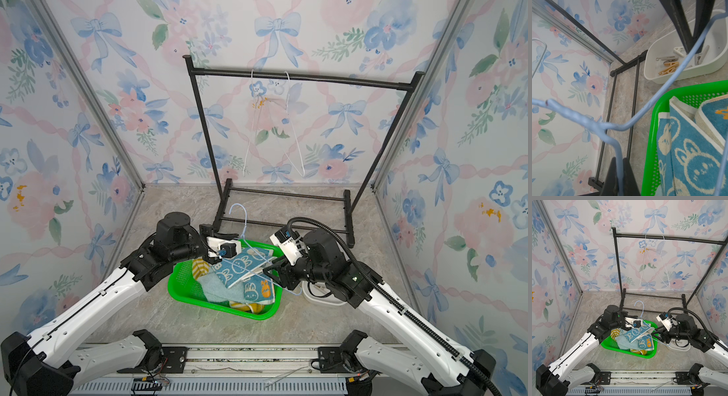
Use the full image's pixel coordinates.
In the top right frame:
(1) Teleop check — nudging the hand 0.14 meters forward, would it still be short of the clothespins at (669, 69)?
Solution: Yes
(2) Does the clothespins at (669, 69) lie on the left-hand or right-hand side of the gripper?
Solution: right
